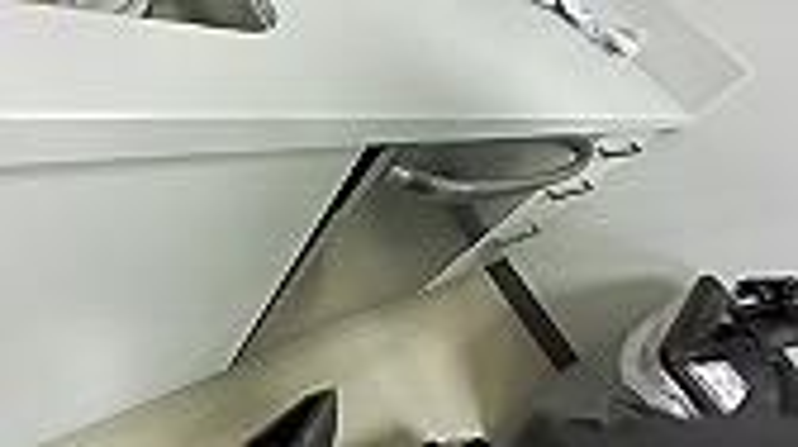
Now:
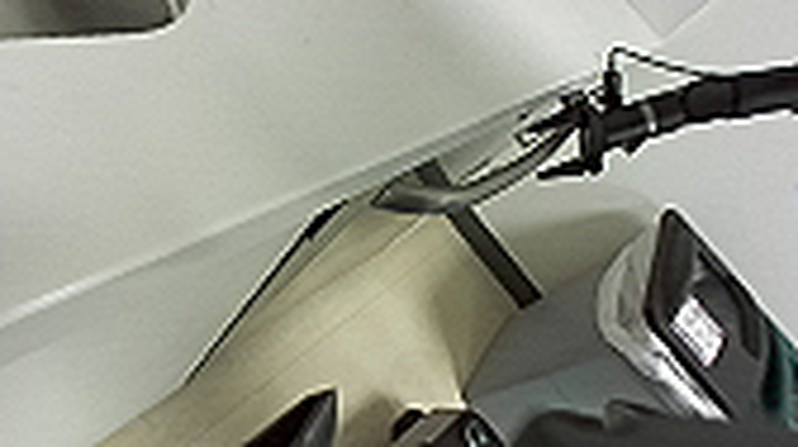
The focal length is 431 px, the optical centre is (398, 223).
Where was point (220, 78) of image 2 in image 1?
[287, 59]
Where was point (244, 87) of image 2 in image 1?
[300, 66]
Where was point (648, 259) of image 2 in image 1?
[675, 312]
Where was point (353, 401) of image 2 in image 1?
[377, 425]
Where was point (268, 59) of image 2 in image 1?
[317, 57]
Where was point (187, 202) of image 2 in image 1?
[258, 104]
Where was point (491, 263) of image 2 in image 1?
[530, 324]
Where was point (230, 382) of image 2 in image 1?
[269, 381]
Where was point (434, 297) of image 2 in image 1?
[469, 345]
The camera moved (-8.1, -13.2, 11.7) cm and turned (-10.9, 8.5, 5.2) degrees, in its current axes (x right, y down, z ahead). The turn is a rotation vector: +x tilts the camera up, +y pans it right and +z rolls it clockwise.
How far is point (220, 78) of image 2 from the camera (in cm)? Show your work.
Match in image 1: (287, 59)
Lens distortion: small
Without the rotation = (287, 59) rotated by (10.9, -8.5, -5.2) degrees = (179, -41)
Disparity in y = -41 − 78 = -119 px
Pixels from centre = -41 − 223 = -264 px
Depth = (focal length × move down − pixels from centre × move ahead) ÷ disparity = (431 × (-13.2) − (-264) × 11.7) ÷ (-119) = (-5689.2 − (-3088.8)) ÷ (-119) = -2600.4 ÷ (-119) = 21.9 cm
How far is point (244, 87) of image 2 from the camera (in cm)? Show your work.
Match in image 1: (300, 66)
Lens distortion: small
Without the rotation = (300, 66) rotated by (10.9, -8.5, -5.2) degrees = (196, -32)
Disparity in y = -32 − 87 = -119 px
Pixels from centre = -32 − 223 = -255 px
Depth = (focal length × move down − pixels from centre × move ahead) ÷ disparity = (431 × (-13.2) − (-255) × 11.7) ÷ (-119) = (-5689.2 − (-2983.5)) ÷ (-119) = -2705.7 ÷ (-119) = 22.7 cm
